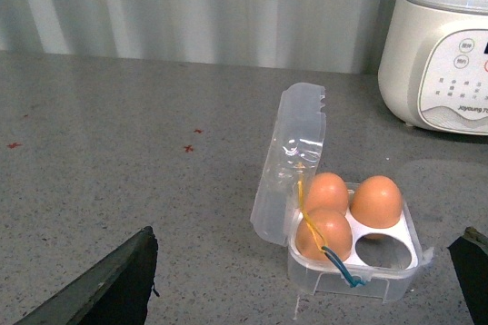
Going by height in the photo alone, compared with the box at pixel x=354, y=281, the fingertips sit higher.
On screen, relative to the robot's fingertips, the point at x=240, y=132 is higher.
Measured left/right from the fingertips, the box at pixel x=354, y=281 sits 1.9 inches to the right.
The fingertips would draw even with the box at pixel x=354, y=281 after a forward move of 3.9 inches.
